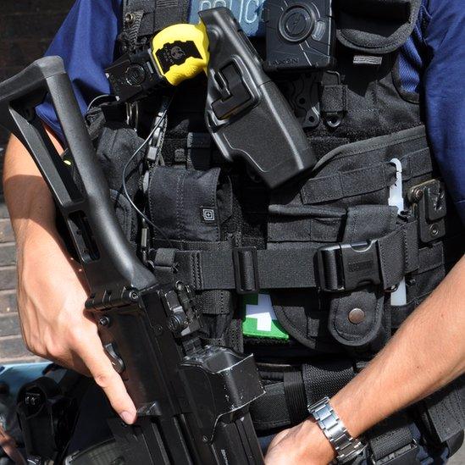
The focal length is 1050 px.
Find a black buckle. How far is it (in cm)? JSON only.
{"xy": [348, 266], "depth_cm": 103.0}
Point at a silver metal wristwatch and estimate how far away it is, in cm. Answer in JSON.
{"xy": [335, 431], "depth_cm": 101.6}
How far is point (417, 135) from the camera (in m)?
1.06
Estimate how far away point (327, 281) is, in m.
1.04
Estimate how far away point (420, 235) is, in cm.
106.6
